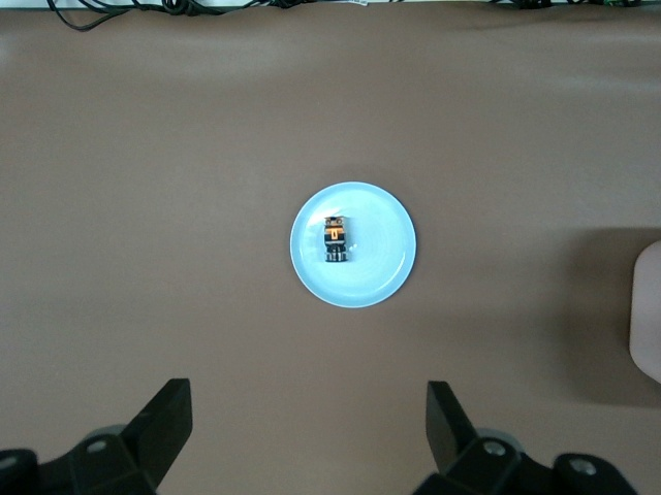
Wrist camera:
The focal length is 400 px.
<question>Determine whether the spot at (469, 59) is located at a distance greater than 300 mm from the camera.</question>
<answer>yep</answer>
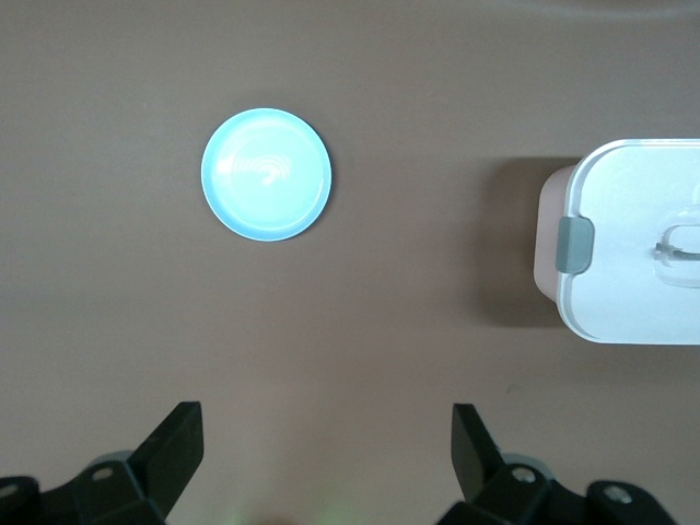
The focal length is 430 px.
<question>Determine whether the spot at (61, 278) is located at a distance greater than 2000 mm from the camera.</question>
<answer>nope</answer>
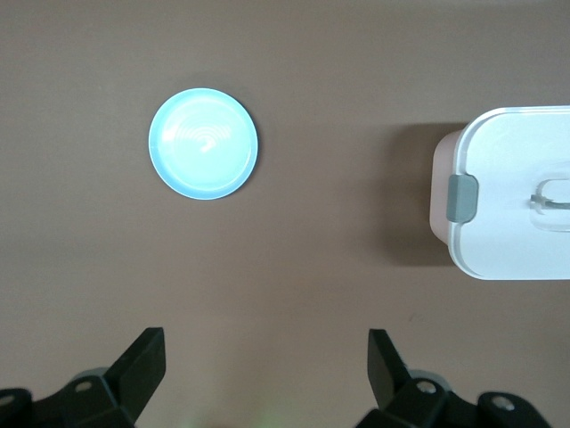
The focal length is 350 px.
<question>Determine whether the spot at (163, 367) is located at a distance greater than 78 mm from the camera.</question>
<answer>yep</answer>
